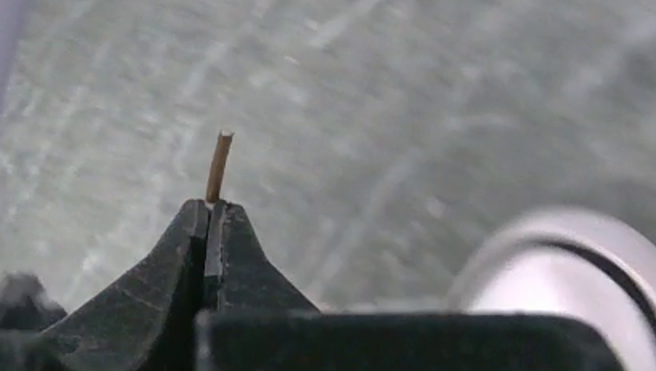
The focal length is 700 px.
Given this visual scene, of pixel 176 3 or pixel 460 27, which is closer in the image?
pixel 460 27

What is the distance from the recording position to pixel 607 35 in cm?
25.2

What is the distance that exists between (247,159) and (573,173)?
0.549 ft

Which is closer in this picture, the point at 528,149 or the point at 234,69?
the point at 528,149

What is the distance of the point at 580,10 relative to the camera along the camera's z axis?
0.848ft

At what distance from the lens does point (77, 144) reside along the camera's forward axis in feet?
1.555

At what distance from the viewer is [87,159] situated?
46.4 centimetres

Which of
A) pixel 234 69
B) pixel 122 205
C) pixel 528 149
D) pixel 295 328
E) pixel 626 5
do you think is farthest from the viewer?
pixel 122 205

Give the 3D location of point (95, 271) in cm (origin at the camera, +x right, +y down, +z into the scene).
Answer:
(-15.5, 5.7, 45.2)

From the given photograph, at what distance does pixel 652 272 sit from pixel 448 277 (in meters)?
0.090

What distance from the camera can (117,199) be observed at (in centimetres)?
43.9

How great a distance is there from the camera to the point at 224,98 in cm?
37.7

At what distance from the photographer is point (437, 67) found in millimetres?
294

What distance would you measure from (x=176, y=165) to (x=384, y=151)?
5.73 inches

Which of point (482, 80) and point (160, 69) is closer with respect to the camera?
point (482, 80)

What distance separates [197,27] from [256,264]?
31.1 cm

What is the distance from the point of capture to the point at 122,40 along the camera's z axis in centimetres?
44.3

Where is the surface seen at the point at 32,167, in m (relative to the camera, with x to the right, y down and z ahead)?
(-0.229, -0.014, 0.515)

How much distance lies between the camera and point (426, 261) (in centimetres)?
29.6

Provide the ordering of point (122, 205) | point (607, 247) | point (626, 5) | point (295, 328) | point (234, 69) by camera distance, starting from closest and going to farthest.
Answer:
point (295, 328)
point (607, 247)
point (626, 5)
point (234, 69)
point (122, 205)

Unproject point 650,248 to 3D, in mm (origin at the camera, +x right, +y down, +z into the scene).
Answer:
(95, 18, 221)

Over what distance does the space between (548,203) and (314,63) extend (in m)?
0.130
